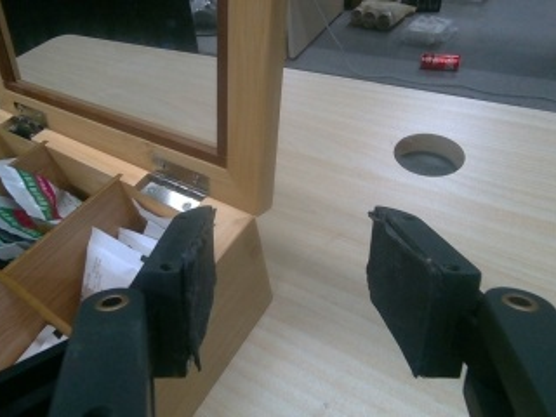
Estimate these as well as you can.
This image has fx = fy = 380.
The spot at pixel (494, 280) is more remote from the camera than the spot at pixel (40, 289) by 1.9in.
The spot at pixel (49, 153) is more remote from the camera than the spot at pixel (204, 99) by 2.2in.
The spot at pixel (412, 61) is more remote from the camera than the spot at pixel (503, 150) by 50.7in.
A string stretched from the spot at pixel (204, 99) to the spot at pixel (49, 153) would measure 4.8in.
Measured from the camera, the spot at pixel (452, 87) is 56.4in away.
